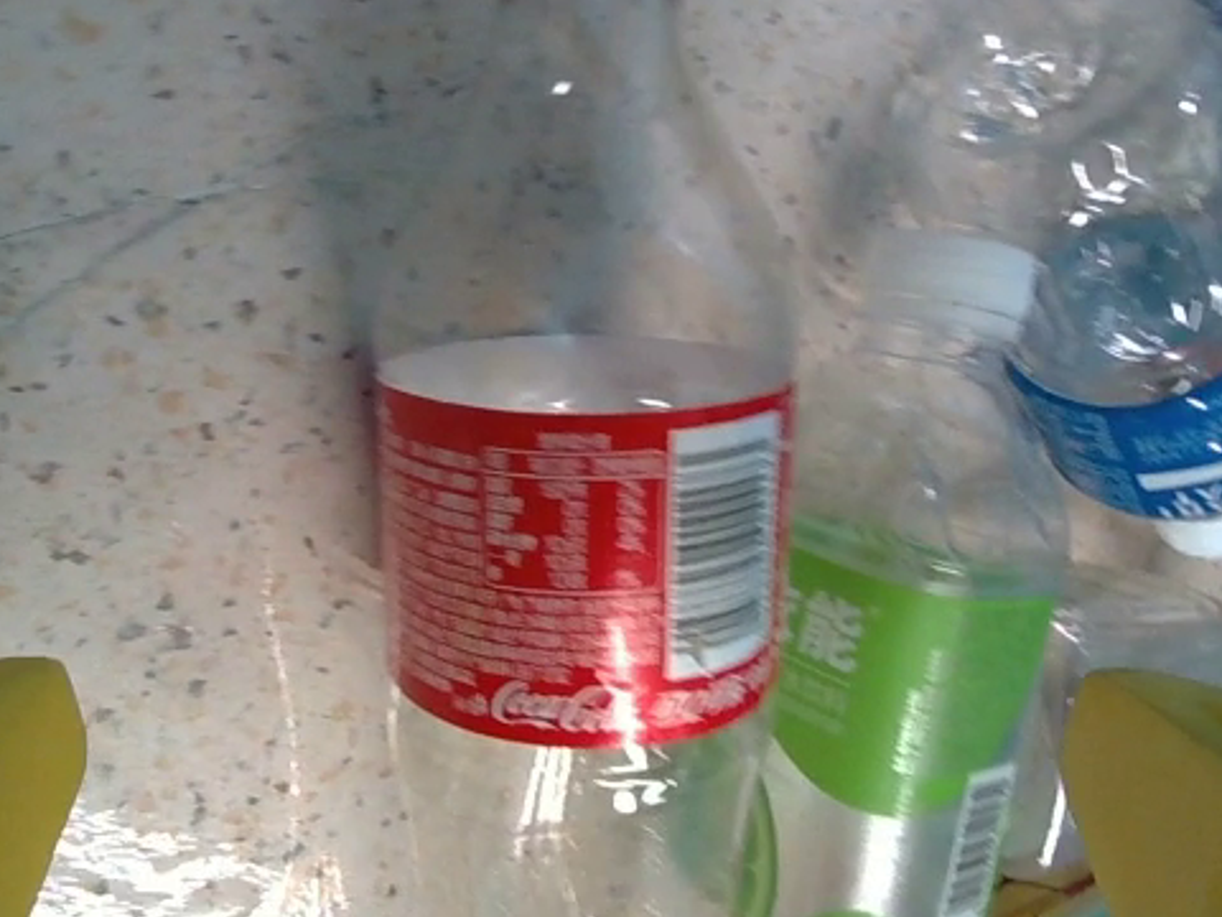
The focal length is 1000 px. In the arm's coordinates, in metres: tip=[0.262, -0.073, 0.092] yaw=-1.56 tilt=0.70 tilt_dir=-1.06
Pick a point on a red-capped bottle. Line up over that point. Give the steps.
Red-capped bottle: at (594, 505)
Spot straight below the gripper: (272, 500)
Offset right in the picture ≈ 0.020 m
Offset up in the picture ≈ 0.010 m
Picture right, in the arm's axes = (cos(yaw), sin(yaw)) = (cos(-1.56), sin(-1.56)) = (0.011, -1.000)
Picture up, in the arm's axes = (-sin(yaw), cos(yaw)) = (1.000, 0.011)
Move = offset right * picture right + offset up * picture up = 0.020 * (0.011, -1.000) + 0.010 * (1.000, 0.011) = (0.010, -0.020) m
Target = tip + move = (0.262, -0.073) + (0.010, -0.020) = (0.272, -0.093) m
Length of the move = sqrt(0.010^2 + (-0.020)^2) = 0.022 m
Lined up before moving (within 0.02 m)? 0.022 >= 0.02, so no
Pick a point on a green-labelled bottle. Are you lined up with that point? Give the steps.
Green-labelled bottle: at (899, 709)
Spot straight below the gripper: (272, 500)
Offset right in the picture ≈ 0.091 m
Offset up in the picture ≈ -0.041 m
Picture right, in the arm's axes = (cos(yaw), sin(yaw)) = (cos(-1.56), sin(-1.56)) = (0.011, -1.000)
Picture up, in the arm's axes = (-sin(yaw), cos(yaw)) = (1.000, 0.011)
Move = offset right * picture right + offset up * picture up = 0.091 * (0.011, -1.000) + (-0.041) * (1.000, 0.011) = (-0.040, -0.091) m
Target = tip + move = (0.262, -0.073) + (-0.040, -0.091) = (0.222, -0.164) m
Length of the move = sqrt((-0.040)^2 + (-0.091)^2) = 0.099 m
Lined up (within 0.02 m)? 0.099 >= 0.02, so no
